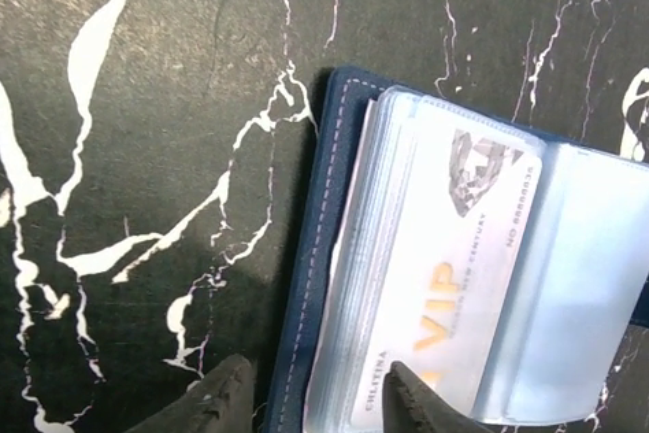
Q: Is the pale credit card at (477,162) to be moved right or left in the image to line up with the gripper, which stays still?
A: left
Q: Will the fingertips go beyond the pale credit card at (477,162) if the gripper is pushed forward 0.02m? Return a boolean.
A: False
